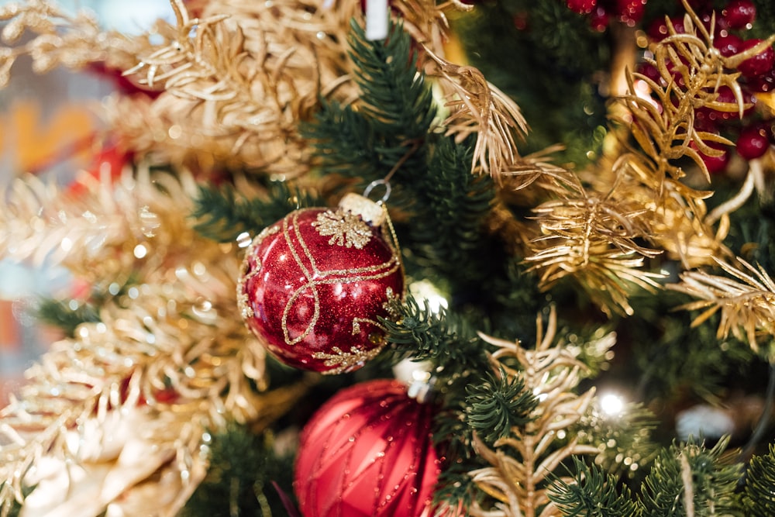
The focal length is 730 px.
Q: Where along the depth axis is pixel (173, 360), counting from the camera in centimetres? Reply in plain English.
A: The estimated depth of pixel (173, 360) from the camera is 39.9 centimetres.
Q: Is pixel (226, 72) out past 20 centimetres from the camera?
A: yes
Q: How far do you reckon pixel (226, 72) is from the red ornament ball at (321, 287) in centimetres? Reply in plain English.
A: distance from pixel (226, 72) to the red ornament ball at (321, 287) is roughly 11.8 centimetres
Q: Which is the far one, pixel (291, 38) or pixel (462, 174)? Reply in plain English.
A: From the camera's viewpoint, the farther of pixel (291, 38) and pixel (462, 174) is pixel (291, 38).
Q: Is it more than 51 centimetres from the camera to the red ornament ball at (321, 287)?
A: no
Q: Please determine how far apart pixel (462, 174) and pixel (173, 360) are. Measure in centimetres. Reply in plain English.
A: Pixel (173, 360) lies at a distance from pixel (462, 174) of about 19.0 centimetres.
